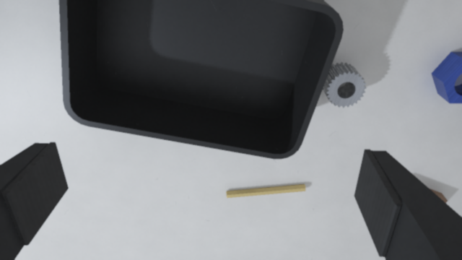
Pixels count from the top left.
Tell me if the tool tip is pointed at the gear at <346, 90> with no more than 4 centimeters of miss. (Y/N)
N.

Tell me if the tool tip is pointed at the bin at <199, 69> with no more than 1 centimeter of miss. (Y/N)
N.

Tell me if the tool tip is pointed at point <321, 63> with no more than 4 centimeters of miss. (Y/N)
N.

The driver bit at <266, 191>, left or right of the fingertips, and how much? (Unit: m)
Right by 0.031 meters.

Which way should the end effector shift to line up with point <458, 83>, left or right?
Right.

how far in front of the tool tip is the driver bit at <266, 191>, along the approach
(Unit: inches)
Approx. 5.9 inches.

